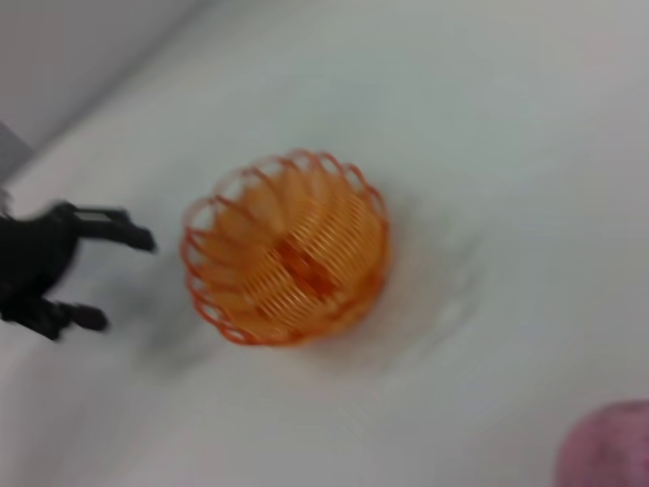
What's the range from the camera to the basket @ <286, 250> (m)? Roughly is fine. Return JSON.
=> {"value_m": 0.42}
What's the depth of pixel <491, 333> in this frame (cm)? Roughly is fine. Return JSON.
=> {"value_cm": 31}
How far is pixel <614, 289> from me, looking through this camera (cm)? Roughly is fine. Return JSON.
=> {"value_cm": 29}
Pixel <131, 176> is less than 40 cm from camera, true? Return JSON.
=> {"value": false}
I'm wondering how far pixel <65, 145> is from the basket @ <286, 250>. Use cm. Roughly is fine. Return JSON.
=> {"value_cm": 51}
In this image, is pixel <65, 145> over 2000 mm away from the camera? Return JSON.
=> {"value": false}
